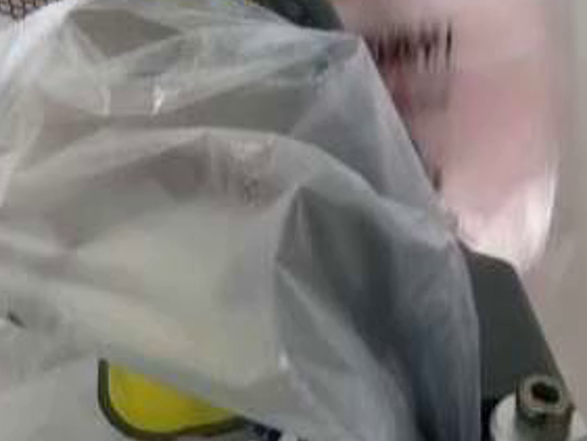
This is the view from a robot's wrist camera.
**Question:** The surface at (x=556, y=30): less than 0.21 meters from camera? Answer in JSON.
**Answer:** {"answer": false}

**Question:** What depth does the camera see the surface at (x=491, y=149) at? I need it in metres. Answer in JSON.
**Answer:** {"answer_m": 0.35}

**Question:** Distance of the surface at (x=477, y=191) relative to the surface at (x=552, y=295)? I need it in metres. Answer in JSON.
**Answer:** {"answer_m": 0.12}

**Question:** Which of the surface at (x=552, y=295) and the surface at (x=477, y=191) is at the front, depth-wise? Answer in JSON.
**Answer:** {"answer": "surface at (x=477, y=191)"}

**Question:** Depth to the surface at (x=550, y=113), please. I need it in metres. Answer in JSON.
**Answer:** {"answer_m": 0.33}

**Question:** What distance is the surface at (x=473, y=107) from the camera at? I need it in metres. Answer in JSON.
**Answer:** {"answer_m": 0.35}

